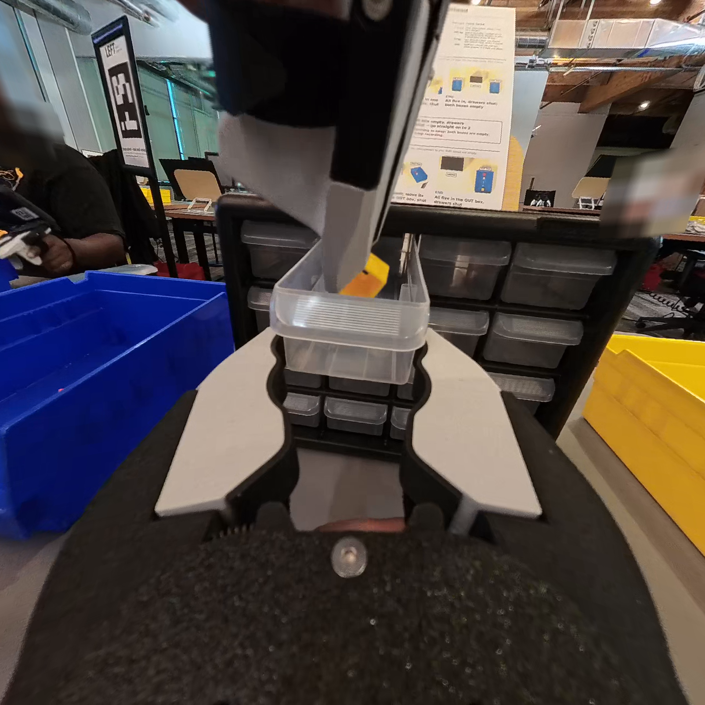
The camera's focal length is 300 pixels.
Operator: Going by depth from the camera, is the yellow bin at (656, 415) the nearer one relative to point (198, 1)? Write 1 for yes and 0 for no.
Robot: 0
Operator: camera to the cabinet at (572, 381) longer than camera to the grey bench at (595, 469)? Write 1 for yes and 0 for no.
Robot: 0
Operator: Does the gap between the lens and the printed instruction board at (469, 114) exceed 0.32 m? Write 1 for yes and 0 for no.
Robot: 1
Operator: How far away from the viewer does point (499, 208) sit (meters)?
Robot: 0.410 m
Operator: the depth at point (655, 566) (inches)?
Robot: 8.3 in
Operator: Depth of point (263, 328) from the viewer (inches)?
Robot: 9.5 in
